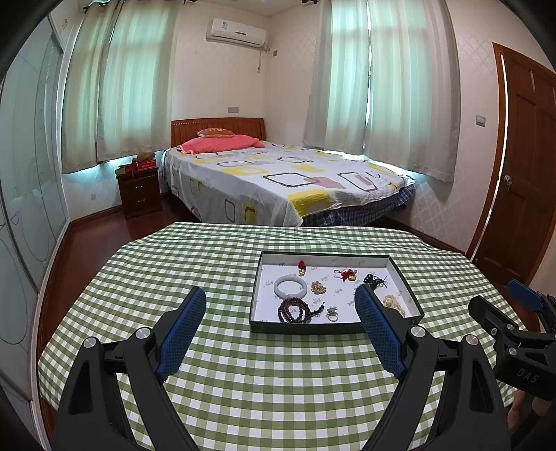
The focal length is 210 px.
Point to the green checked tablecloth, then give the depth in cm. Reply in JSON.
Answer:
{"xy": [243, 382], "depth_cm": 25.1}

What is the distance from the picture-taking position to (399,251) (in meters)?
0.57

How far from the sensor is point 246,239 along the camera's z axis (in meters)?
0.61

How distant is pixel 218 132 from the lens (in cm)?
211.0

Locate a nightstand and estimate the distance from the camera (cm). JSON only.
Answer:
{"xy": [139, 191], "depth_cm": 177.7}

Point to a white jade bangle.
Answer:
(290, 287)

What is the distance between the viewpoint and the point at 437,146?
1.26 m

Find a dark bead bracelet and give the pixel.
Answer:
[294,311]

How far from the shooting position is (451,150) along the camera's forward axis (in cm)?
118.9

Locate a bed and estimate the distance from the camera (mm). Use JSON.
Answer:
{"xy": [278, 184], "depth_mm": 897}

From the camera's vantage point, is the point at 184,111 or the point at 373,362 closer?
the point at 373,362

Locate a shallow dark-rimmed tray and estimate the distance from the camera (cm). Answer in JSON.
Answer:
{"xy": [306, 327], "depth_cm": 32.1}

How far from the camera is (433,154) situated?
132.2 centimetres

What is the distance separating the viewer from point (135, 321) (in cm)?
31.4

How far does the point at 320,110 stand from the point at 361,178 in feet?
3.87

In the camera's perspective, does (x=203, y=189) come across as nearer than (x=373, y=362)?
No

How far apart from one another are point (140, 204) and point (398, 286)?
225.4 cm

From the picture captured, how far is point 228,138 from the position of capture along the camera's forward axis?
217.6 cm

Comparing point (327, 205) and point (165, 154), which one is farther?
point (165, 154)

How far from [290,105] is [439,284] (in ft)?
8.69

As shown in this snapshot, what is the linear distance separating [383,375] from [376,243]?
0.48 m

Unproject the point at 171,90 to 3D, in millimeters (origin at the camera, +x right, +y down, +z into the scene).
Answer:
(-1220, -1587, 1759)

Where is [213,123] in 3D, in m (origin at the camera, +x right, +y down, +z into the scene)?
(-0.855, -1.369, 2.346)
